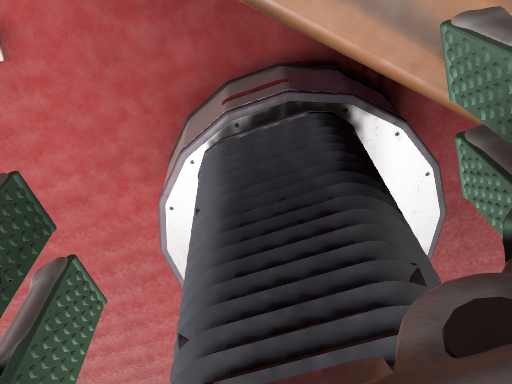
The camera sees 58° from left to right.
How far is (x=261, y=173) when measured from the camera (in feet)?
2.24

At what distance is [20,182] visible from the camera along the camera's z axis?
0.404 ft

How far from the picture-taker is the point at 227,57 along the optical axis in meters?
1.03

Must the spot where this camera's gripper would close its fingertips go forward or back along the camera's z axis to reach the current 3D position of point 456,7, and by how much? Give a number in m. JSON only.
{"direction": "forward", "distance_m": 0.194}

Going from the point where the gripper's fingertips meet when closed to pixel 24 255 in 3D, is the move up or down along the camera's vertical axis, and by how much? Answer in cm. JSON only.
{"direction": "down", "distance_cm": 1.9}

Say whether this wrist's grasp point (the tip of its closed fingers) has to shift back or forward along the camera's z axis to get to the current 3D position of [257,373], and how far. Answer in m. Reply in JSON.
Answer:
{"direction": "forward", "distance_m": 0.259}

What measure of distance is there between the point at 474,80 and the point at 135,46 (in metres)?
1.00

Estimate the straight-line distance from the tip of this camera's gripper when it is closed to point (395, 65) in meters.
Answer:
0.25

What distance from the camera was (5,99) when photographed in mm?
1055

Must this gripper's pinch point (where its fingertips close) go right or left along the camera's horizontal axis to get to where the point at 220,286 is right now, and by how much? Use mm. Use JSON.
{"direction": "left", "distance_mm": 36}

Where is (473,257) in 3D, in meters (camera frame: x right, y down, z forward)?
(0.628, 0.189, 1.343)

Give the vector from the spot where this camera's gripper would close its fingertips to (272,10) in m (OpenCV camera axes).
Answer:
(0.014, -0.123, 0.192)

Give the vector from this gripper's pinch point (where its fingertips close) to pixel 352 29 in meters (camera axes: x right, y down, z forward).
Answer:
(0.070, -0.112, 0.199)

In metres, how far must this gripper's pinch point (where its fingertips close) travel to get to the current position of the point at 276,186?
0.52

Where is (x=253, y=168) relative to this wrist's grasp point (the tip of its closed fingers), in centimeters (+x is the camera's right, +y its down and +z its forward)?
(-0.2, -3.3, 58.2)

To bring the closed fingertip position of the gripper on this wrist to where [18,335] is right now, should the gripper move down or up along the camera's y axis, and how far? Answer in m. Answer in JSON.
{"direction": "down", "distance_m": 0.037}

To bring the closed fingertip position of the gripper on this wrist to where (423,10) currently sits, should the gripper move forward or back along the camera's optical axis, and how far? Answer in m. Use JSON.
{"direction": "forward", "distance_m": 0.194}

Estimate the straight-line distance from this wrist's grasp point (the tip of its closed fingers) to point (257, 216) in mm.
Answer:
473

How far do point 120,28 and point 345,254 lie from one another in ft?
2.48

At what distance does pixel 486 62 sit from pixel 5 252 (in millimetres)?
115
